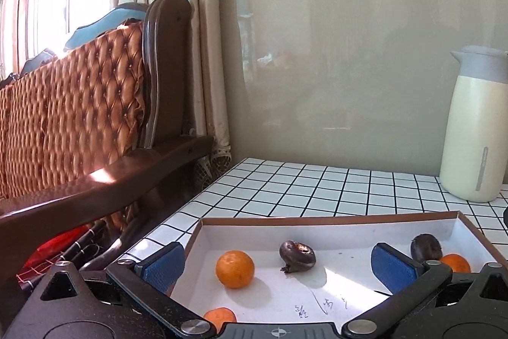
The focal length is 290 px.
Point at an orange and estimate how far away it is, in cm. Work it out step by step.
Pixel: (233, 266)
Opposite edges: (215, 269), (254, 269)
Span in pixels = 254 - 215 = 39 px
Actual span ~ 3.9 cm
Depth = focal length * actual span / span in pixels = 290 * 3.9 / 39 = 29.0 cm
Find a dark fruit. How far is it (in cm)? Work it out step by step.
Pixel: (299, 256)
Opposite edges: (281, 257), (314, 254)
Span in pixels = sqrt((314 - 281)**2 + (257 - 254)**2) = 33 px
Actual span ~ 3.6 cm
Depth = focal length * actual span / span in pixels = 290 * 3.6 / 33 = 31.6 cm
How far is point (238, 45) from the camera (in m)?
0.609
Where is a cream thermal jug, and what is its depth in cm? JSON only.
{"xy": [478, 129], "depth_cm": 38.0}
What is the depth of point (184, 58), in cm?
58.9
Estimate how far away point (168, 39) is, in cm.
51.1
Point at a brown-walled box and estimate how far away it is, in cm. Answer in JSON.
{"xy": [341, 287], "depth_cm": 27.2}
